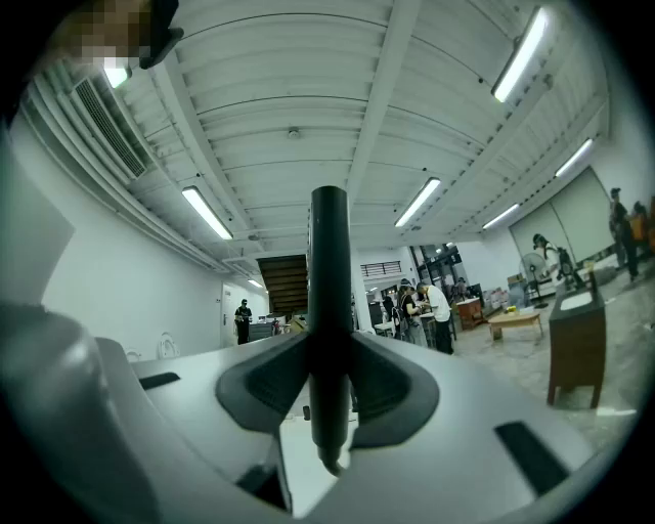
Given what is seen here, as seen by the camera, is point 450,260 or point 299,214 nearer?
point 299,214

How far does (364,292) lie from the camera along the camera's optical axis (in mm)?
3170

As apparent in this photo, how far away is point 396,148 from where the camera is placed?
60.06 inches

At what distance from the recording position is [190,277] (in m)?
2.61

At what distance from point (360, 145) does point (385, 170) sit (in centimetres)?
58.8

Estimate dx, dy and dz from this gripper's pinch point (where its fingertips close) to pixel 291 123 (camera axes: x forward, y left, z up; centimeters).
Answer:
(104.8, 36.0, 133.3)

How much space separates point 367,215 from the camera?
282.1 centimetres

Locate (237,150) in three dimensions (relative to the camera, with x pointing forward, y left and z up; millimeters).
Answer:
(1295, 977, 1146)

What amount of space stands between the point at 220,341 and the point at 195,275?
1.89 meters

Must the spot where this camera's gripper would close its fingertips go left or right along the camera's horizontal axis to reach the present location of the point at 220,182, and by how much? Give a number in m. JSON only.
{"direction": "left", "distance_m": 1.246}

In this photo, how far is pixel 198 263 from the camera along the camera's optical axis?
9.470ft

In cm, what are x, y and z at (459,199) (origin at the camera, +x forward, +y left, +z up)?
(247.0, -260.8, 121.3)

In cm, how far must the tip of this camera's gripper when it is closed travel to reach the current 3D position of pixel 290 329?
304.1

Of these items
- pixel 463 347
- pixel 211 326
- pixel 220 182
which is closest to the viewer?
pixel 220 182

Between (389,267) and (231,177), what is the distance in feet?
16.70

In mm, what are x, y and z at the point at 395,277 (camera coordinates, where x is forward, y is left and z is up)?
(5084, -2267, -657)

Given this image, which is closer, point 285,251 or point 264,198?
point 264,198

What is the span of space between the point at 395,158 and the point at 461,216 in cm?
286.4

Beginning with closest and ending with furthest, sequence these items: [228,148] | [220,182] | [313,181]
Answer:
[228,148] → [220,182] → [313,181]

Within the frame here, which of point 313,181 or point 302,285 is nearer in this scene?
point 313,181

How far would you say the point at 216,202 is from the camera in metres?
1.88

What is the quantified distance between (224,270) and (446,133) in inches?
198.58

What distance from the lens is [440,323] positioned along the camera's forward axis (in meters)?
2.06

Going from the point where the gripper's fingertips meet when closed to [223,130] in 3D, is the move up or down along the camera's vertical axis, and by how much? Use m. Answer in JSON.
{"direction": "up", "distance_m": 1.279}

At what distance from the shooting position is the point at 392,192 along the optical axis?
228.2 centimetres

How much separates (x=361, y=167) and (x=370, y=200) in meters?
0.87

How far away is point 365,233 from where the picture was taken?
11.452 feet
